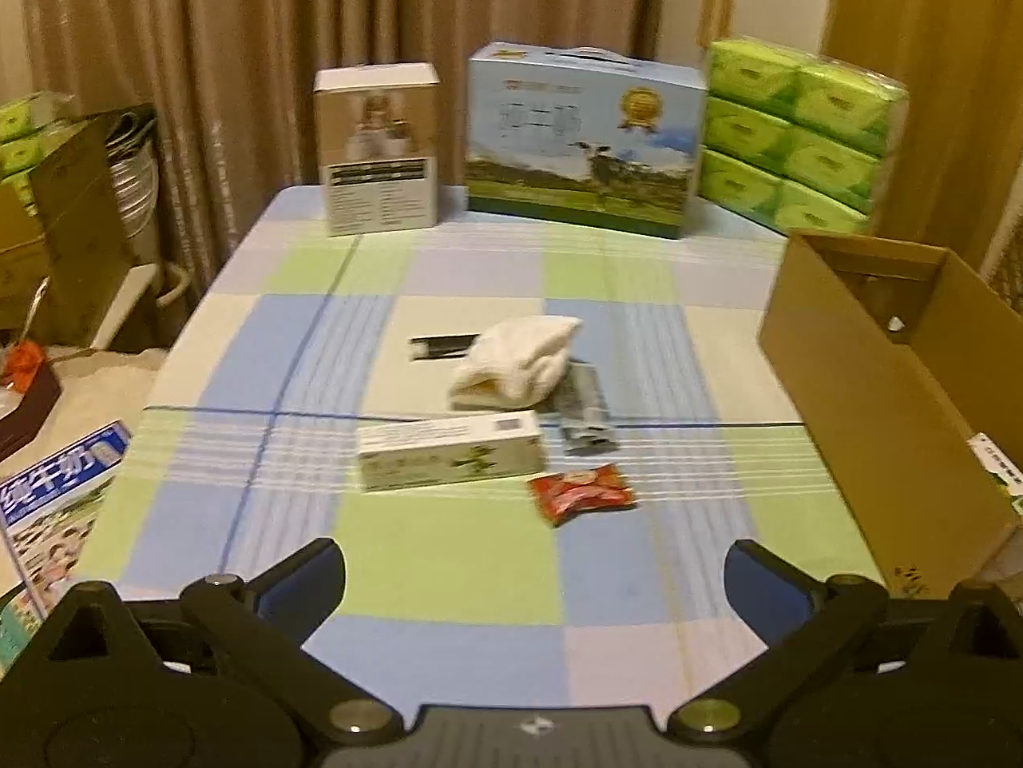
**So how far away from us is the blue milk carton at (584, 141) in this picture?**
approximately 66 centimeters

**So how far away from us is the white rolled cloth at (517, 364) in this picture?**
approximately 45 centimeters

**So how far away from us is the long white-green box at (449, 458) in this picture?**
approximately 41 centimeters

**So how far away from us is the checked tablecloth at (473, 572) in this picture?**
approximately 37 centimeters

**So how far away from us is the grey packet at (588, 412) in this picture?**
approximately 45 centimeters

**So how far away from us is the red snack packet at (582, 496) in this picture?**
approximately 40 centimeters

